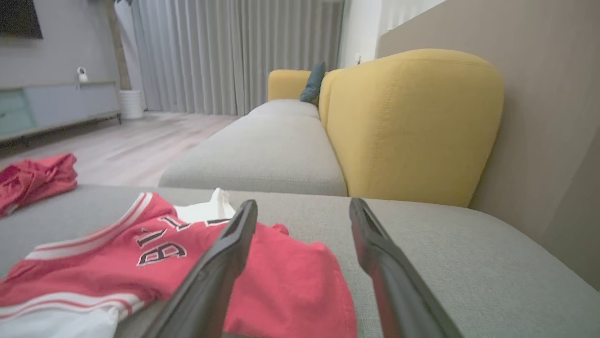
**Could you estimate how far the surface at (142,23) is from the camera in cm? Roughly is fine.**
325cm

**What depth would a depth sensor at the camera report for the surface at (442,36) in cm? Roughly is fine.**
81cm

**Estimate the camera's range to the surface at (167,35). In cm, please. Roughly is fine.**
331cm

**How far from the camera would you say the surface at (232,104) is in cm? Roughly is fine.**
370cm

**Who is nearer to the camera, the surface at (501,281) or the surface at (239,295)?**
the surface at (239,295)

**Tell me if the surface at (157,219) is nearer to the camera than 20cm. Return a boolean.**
false

